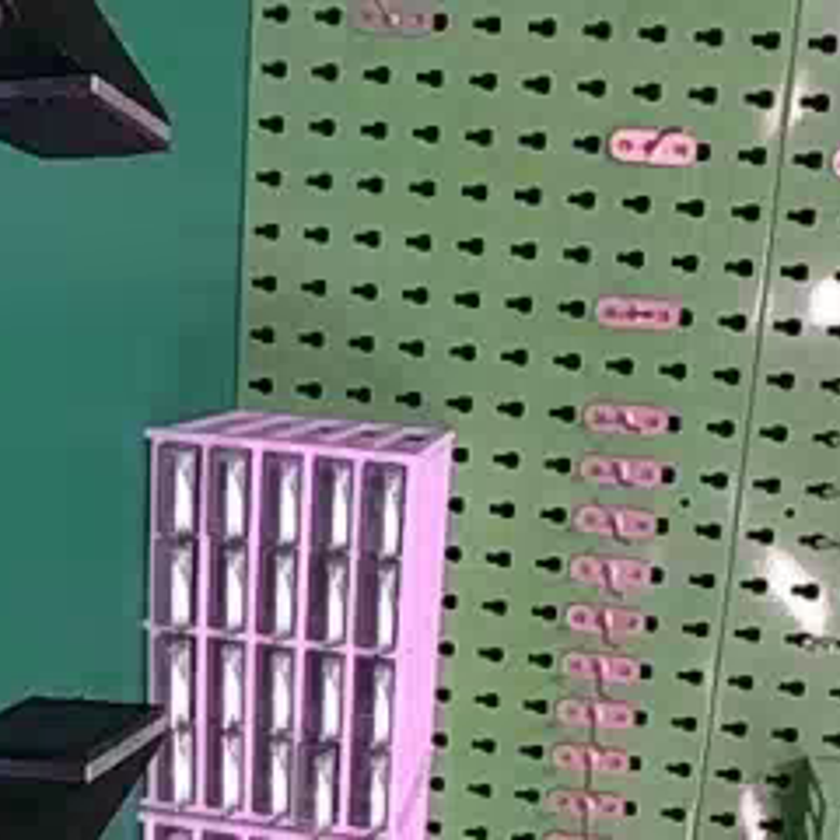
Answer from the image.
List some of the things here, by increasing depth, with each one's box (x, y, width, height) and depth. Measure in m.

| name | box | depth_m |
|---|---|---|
| pink drawer organizer | [140, 413, 312, 427] | 0.607 |
| pink plastic hook | [609, 130, 91, 38] | 0.678 |
| pink plastic hook | [595, 294, 87, 38] | 0.703 |
| pink plastic hook | [584, 402, 88, 36] | 0.719 |
| pink plastic hook | [581, 455, 87, 35] | 0.725 |
| pink plastic hook | [574, 504, 84, 38] | 0.736 |
| pink plastic hook | [570, 556, 84, 39] | 0.737 |
| pink plastic hook | [567, 606, 81, 34] | 0.745 |
| pink plastic hook | [564, 651, 76, 35] | 0.751 |
| pink plastic hook | [556, 700, 81, 32] | 0.756 |
| pink plastic hook | [553, 746, 77, 28] | 0.765 |
| pink plastic hook | [546, 791, 80, 28] | 0.772 |

